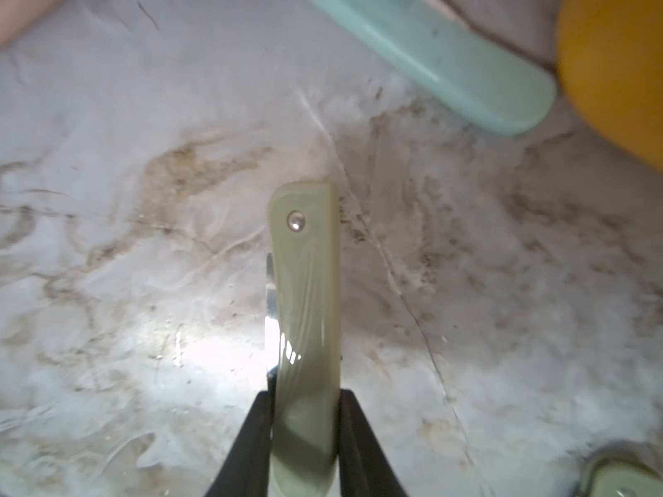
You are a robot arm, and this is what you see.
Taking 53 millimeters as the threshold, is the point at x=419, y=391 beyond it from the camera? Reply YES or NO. YES
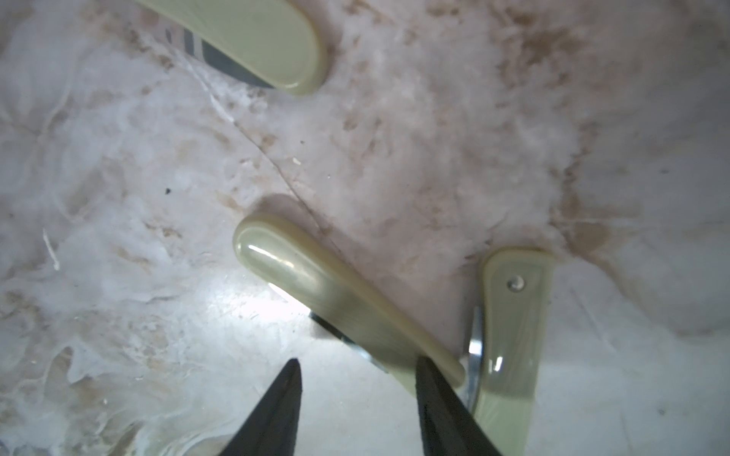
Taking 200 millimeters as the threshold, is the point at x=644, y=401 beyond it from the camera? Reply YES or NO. NO
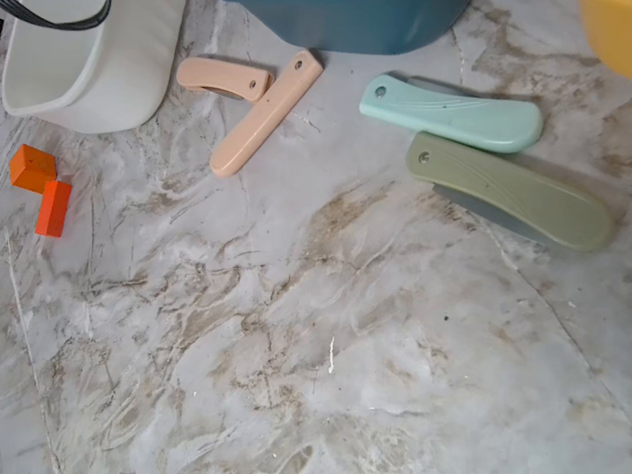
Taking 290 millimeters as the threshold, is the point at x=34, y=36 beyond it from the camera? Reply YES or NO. YES
